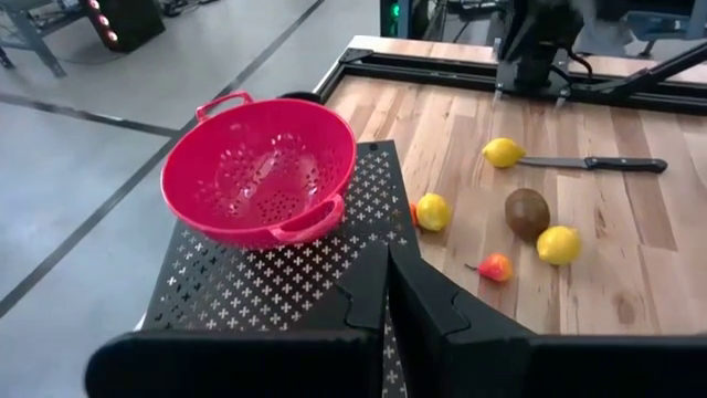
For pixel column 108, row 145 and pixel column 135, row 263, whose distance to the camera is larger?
pixel column 108, row 145
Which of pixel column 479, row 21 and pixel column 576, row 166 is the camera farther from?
pixel column 479, row 21
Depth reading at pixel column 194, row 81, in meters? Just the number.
2.62
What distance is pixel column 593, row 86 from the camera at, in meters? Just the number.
0.63
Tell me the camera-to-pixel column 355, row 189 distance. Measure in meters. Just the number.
0.35
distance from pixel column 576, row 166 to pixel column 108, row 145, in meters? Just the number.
2.46
